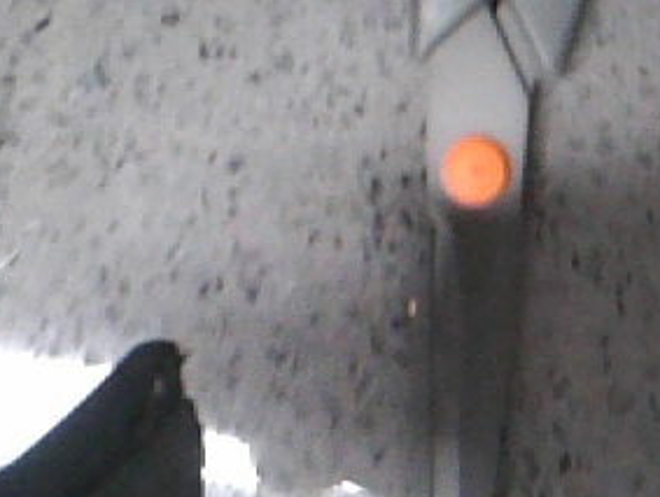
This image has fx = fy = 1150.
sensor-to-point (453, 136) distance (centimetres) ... 17
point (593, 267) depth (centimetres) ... 17
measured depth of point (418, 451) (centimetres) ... 18
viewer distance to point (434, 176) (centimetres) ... 17
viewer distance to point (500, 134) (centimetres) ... 17
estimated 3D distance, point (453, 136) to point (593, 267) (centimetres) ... 3
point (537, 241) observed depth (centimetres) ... 17
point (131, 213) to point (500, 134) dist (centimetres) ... 6
